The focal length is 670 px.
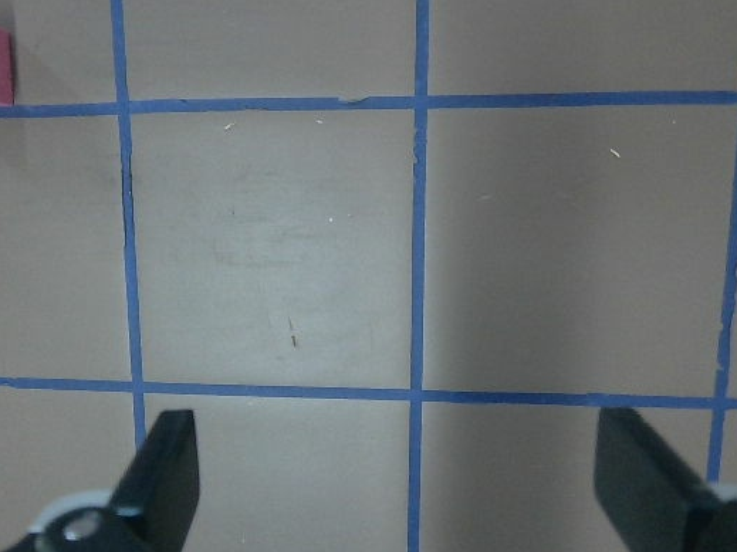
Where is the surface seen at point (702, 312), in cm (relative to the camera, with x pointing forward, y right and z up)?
(52.8, 26.0, -2.9)

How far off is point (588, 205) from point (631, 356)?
12.7 cm

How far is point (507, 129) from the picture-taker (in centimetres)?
51.1

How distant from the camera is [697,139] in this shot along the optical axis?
50.3 cm

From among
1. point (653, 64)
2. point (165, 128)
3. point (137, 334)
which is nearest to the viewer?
point (653, 64)

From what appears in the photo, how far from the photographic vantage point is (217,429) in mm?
576

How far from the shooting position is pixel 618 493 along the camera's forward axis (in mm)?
134

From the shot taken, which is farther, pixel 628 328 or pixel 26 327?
pixel 26 327

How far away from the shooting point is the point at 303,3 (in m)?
0.504

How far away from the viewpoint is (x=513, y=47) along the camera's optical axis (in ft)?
1.637

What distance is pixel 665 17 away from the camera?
48.8 centimetres

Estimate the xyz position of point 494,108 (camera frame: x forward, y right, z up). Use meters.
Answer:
(0.509, 0.097, 0.128)

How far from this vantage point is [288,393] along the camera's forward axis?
566mm

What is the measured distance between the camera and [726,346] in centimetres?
53.1

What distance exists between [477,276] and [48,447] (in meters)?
0.409

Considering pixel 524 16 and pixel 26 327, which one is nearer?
pixel 524 16

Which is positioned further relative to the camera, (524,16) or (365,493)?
(365,493)

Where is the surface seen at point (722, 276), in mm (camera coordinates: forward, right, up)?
(521, 273, 0)

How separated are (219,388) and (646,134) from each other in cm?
40.0

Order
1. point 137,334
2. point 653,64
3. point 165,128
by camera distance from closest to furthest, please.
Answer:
point 653,64, point 165,128, point 137,334

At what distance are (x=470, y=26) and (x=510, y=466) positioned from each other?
14.00 inches

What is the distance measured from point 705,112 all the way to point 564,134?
0.103 metres

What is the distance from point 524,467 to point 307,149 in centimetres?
31.8
